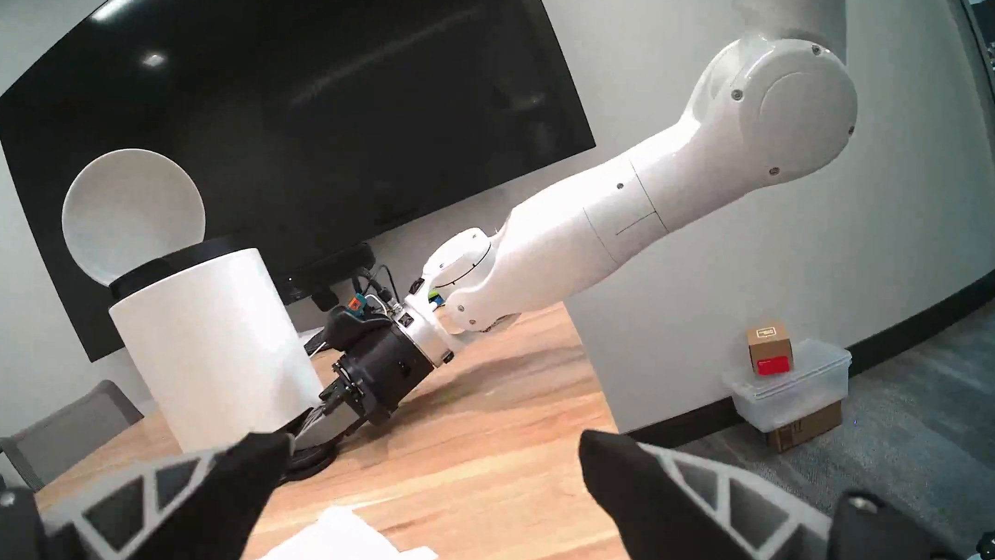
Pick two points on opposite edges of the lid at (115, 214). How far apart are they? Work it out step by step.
Real size ≈ 16.7 cm
Edge pixels: (64, 239), (191, 179)
Size in the image = sqrt((191 - 64)^2 + (239 - 179)^2) = 140 px
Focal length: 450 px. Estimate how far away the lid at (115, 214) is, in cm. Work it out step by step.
Depth = focal length * real size / size in the image = 450 * 16.7 / 140 = 53.7 cm
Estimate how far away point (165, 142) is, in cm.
115.1
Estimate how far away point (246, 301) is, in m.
0.445
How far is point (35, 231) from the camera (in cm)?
127.1
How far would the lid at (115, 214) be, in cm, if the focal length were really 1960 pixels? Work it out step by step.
Depth = focal length * real size / size in the image = 1960 * 16.7 / 140 = 233.8 cm
